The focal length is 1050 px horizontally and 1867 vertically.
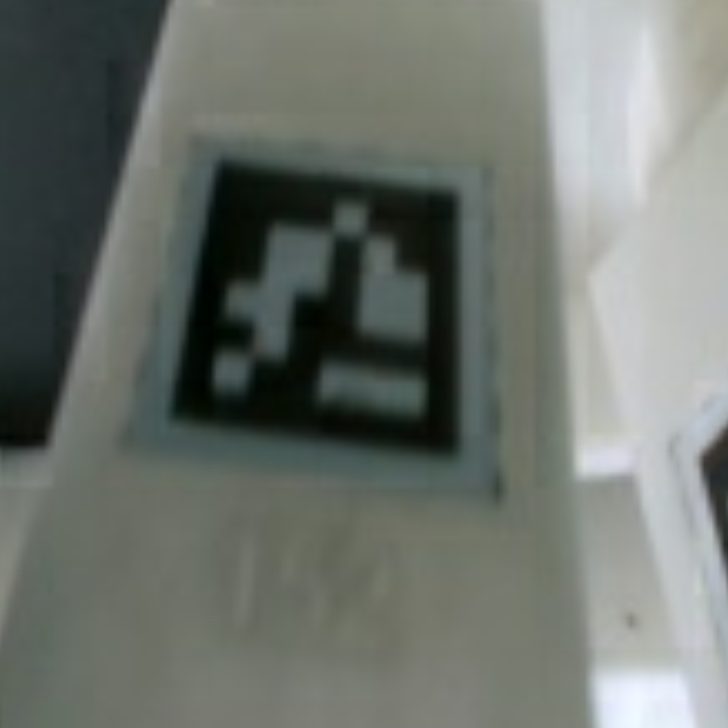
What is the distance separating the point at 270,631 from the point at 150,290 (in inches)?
0.89

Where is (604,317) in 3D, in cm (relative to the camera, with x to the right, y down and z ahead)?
(3.2, -0.4, 14.2)

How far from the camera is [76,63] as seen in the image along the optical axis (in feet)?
0.543

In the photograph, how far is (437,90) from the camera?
0.315ft

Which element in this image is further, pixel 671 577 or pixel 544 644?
pixel 671 577

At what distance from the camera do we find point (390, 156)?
90mm

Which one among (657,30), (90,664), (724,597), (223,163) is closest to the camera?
(90,664)

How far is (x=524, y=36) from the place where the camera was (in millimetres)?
101

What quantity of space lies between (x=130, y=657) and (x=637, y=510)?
142 millimetres

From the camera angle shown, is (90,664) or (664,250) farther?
(664,250)

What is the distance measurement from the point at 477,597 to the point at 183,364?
2.4cm

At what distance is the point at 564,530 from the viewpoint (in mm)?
69

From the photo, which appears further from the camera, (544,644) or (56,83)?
(56,83)

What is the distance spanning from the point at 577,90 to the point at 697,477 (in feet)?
0.143

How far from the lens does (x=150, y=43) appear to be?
164 mm

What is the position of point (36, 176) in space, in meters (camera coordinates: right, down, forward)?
(-0.053, -0.017, 0.174)

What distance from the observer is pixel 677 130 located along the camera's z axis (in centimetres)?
14.1

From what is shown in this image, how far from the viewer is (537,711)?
6.2 cm

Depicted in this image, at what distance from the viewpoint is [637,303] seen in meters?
0.137

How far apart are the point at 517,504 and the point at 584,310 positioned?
0.103 metres

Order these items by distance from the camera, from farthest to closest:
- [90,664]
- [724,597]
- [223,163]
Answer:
1. [724,597]
2. [223,163]
3. [90,664]

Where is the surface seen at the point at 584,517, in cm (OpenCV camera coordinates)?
(4.0, 1.6, 19.0)
